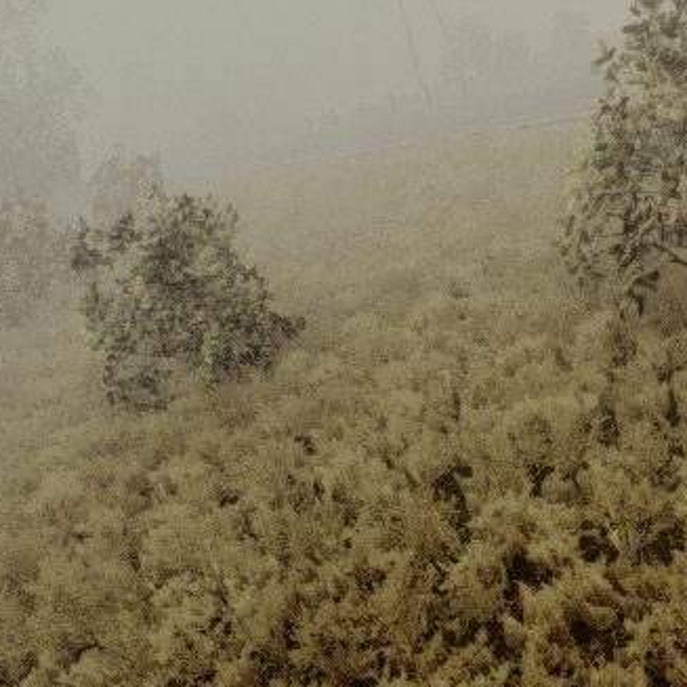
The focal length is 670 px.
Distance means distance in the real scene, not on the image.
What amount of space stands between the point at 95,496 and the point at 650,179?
1065 cm

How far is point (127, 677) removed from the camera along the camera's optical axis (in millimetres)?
5683

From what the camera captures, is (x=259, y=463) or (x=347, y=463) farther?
(x=259, y=463)

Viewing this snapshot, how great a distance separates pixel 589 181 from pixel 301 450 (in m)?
4.81

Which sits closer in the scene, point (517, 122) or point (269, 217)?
point (269, 217)

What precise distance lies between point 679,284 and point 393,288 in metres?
4.76

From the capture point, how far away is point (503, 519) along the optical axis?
549cm

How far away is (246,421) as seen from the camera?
31.3ft

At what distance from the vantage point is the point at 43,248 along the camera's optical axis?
62.9 feet

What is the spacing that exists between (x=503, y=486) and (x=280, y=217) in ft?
50.3

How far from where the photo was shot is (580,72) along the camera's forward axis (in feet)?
89.6

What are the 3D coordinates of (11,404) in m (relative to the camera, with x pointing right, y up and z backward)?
(-6.23, -1.23, -13.62)

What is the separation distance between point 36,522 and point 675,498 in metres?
7.11

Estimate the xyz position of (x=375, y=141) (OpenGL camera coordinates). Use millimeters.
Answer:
(1437, 8030, -27941)

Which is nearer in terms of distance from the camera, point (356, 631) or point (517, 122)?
point (356, 631)

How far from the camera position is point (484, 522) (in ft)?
18.3

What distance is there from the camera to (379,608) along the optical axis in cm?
476

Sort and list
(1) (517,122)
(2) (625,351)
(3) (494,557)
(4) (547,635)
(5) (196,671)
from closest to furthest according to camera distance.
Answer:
1. (4) (547,635)
2. (3) (494,557)
3. (5) (196,671)
4. (2) (625,351)
5. (1) (517,122)

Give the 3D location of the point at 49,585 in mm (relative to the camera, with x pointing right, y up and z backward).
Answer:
(-3044, -2565, -7288)

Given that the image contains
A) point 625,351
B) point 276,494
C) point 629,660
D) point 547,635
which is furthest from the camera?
point 625,351

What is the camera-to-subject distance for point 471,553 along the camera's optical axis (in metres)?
5.20
